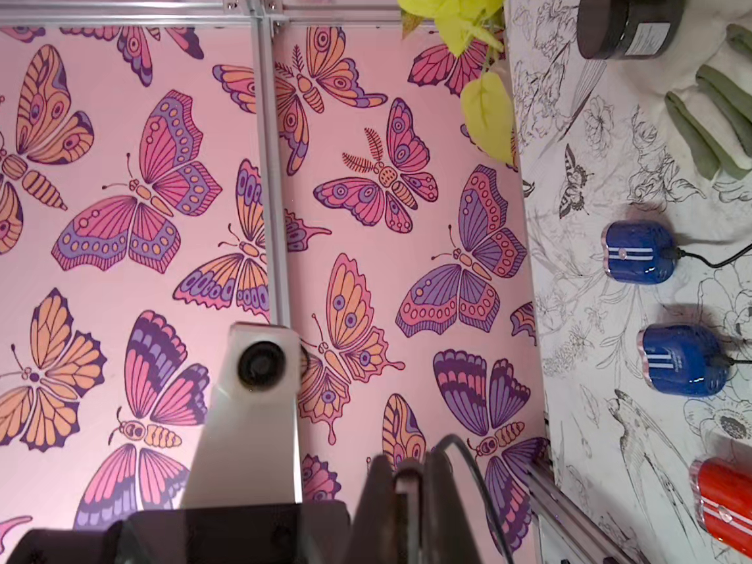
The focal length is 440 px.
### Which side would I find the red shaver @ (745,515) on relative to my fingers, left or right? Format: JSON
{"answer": "right"}

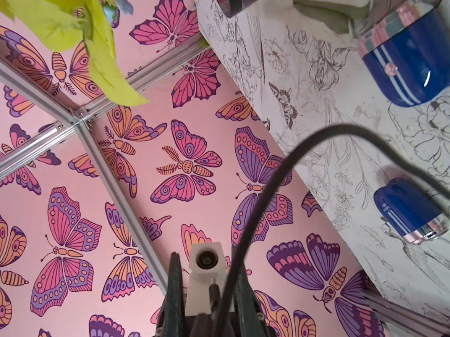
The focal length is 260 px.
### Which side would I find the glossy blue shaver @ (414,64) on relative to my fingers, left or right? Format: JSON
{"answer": "right"}

